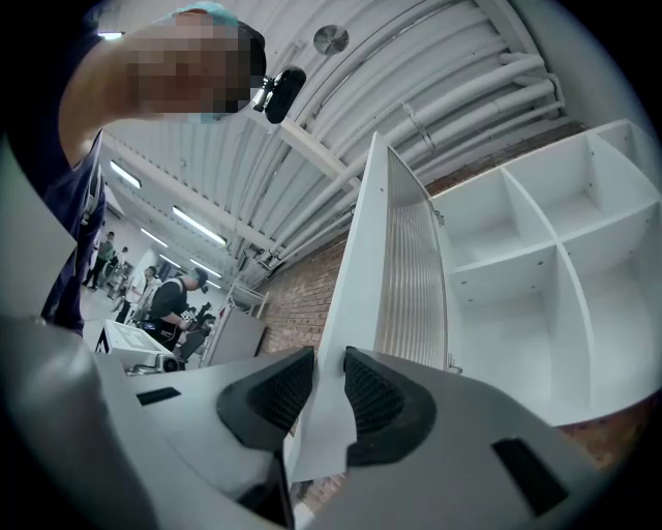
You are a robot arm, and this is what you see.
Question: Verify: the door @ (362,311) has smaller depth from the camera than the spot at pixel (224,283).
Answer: Yes.

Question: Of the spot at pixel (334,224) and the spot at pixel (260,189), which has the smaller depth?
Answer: The spot at pixel (334,224).

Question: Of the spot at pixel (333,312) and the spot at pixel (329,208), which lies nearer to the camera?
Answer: The spot at pixel (333,312).

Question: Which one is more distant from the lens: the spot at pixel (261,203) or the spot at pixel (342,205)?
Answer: The spot at pixel (261,203).

